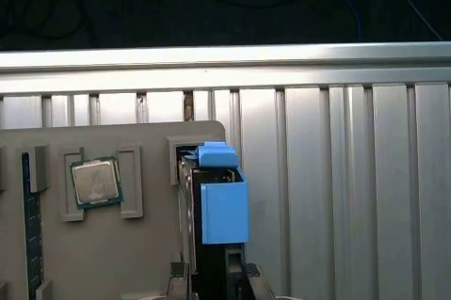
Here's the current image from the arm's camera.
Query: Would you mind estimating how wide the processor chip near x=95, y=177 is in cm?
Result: ~3.5 centimetres.
